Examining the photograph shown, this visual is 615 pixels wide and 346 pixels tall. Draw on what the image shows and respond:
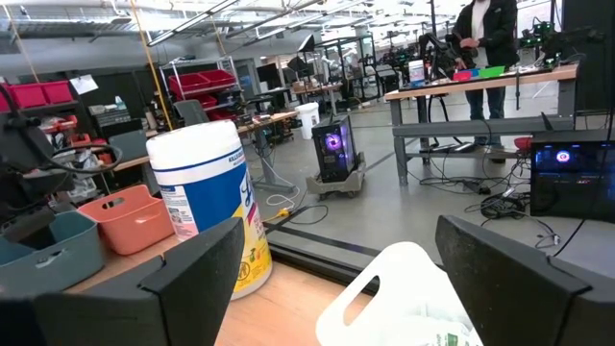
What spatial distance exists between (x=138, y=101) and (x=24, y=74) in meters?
1.14

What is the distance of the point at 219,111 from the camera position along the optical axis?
321.3 cm

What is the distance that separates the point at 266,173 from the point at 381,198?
1.06 metres

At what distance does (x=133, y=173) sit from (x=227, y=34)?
2916 mm

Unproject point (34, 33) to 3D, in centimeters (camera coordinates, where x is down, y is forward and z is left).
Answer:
(-142.2, 310.9, 276.6)

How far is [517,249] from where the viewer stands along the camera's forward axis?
7.7cm

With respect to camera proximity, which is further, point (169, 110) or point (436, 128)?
point (169, 110)

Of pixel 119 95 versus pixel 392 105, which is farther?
pixel 119 95

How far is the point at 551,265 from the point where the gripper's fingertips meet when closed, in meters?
0.06

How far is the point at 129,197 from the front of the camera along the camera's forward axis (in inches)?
28.76

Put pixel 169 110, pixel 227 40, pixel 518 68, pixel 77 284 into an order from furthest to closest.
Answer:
1. pixel 227 40
2. pixel 169 110
3. pixel 518 68
4. pixel 77 284

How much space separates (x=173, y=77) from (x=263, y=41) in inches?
67.96

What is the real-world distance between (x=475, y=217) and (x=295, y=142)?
97.19 inches

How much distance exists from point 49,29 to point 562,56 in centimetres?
436.8

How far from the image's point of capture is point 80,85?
9.642 feet

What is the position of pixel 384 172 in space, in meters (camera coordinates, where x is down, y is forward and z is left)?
(-0.015, 2.667, -0.655)

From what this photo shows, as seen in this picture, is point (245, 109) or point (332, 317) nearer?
point (332, 317)

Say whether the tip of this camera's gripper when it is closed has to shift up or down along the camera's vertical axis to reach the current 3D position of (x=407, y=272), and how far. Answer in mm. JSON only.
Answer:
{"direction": "down", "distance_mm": 77}

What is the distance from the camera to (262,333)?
339 mm

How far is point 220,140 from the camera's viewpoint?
33.2cm

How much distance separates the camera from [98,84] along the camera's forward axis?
3.07 metres

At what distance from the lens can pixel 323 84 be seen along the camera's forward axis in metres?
4.22

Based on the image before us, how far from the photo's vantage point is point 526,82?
1.41 meters

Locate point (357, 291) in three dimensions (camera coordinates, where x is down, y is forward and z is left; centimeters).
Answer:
(10.5, 27.9, -4.4)

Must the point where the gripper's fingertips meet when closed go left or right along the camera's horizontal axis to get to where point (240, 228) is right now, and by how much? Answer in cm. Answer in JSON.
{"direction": "left", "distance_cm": 3.3}

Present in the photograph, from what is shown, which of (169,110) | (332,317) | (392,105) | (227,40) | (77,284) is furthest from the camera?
(227,40)

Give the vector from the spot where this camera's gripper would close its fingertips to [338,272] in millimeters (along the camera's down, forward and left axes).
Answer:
(105, 281, -28)
